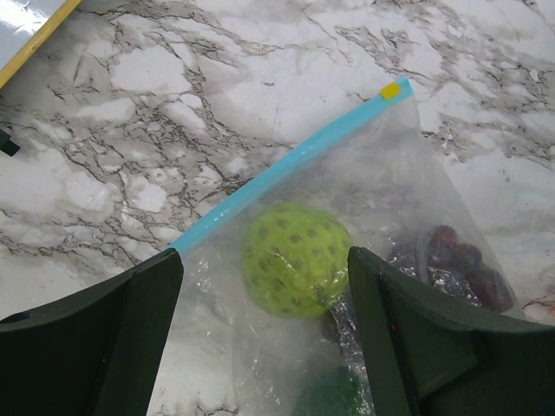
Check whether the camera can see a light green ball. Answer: yes
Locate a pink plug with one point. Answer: not found
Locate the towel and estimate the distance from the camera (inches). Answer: not found
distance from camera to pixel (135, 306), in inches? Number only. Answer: 4
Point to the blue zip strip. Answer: (286, 165)
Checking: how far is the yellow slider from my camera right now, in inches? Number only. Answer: 10
